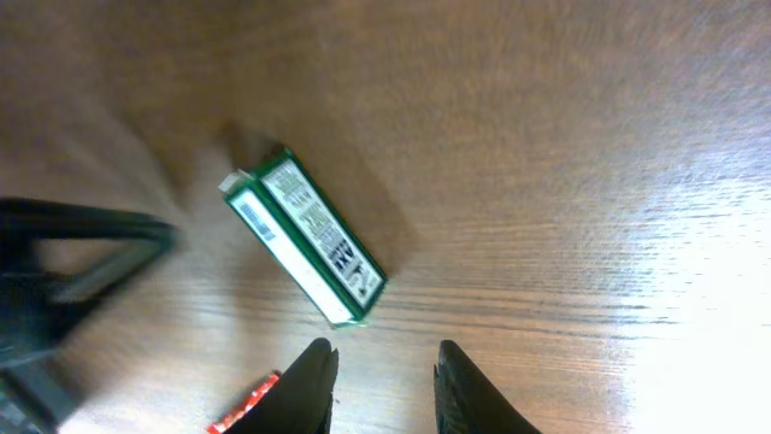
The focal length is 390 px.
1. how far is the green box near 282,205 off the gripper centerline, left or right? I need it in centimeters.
5.0cm left.
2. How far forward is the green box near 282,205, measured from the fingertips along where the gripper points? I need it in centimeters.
10.6cm.
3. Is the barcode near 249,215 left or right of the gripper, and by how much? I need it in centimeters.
6.5cm left.
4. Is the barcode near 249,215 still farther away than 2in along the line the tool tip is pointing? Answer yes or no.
Yes.
